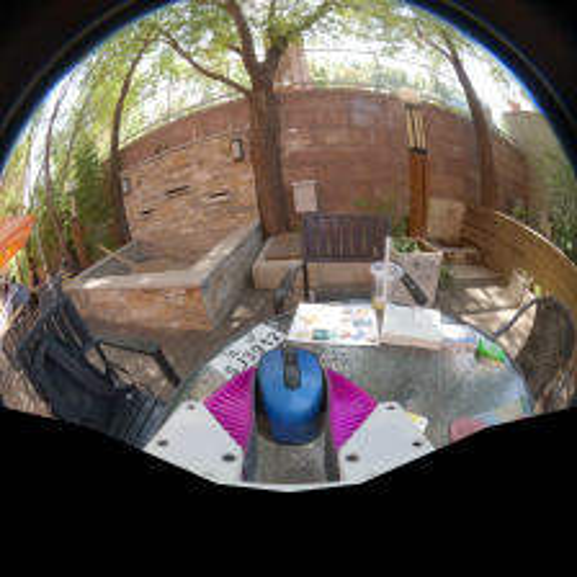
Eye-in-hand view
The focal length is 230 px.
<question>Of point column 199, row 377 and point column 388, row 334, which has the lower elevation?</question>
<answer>Point column 199, row 377 is lower.</answer>
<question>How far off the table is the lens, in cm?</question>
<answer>The camera is at 34.7 centimetres.</answer>
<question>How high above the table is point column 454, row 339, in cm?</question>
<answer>It's 1.5 centimetres up.</answer>
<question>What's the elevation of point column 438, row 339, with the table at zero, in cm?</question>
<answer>Its height is 2.3 centimetres.</answer>
